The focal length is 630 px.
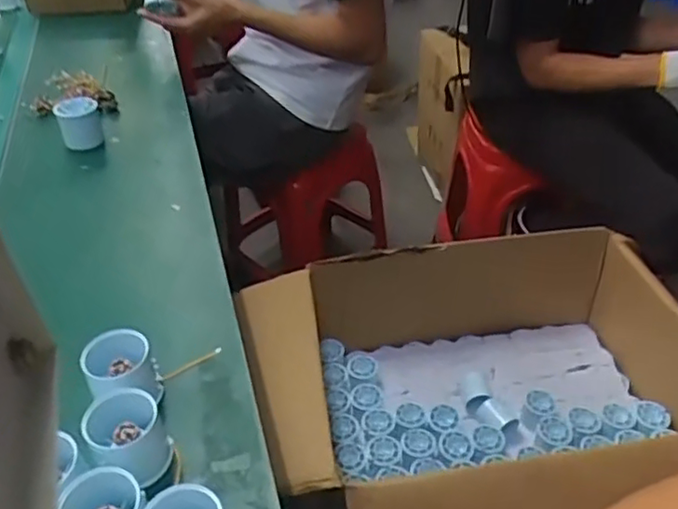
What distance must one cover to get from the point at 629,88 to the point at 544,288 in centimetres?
42.6

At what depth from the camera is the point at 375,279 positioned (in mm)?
1204

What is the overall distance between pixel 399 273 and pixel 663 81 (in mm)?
622

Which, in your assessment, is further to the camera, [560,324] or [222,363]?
[560,324]

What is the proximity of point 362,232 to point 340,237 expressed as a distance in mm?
133

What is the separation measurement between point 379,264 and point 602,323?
478mm

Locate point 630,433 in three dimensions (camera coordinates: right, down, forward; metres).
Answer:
(0.484, 0.297, 1.042)

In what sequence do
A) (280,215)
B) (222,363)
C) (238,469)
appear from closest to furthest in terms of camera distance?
(238,469)
(222,363)
(280,215)

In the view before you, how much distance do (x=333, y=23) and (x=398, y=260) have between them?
1.534 ft

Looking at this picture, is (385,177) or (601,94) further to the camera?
(385,177)

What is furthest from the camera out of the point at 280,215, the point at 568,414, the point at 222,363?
the point at 280,215

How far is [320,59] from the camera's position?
1.263 metres

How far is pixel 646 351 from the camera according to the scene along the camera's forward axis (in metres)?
1.151

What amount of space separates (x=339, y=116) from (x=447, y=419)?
688 millimetres

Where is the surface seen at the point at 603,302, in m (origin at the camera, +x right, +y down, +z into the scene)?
(0.526, 0.095, 1.250)

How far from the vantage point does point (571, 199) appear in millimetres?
1470

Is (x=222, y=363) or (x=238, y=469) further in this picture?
(x=222, y=363)

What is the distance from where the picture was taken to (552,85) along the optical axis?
129.4 cm

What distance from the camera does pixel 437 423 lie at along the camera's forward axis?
107.3 centimetres

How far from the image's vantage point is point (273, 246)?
5.987 ft

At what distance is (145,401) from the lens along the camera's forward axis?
1.512 ft

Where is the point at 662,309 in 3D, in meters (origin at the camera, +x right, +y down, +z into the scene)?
(0.562, 0.096, 1.090)

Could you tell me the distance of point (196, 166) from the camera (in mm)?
826
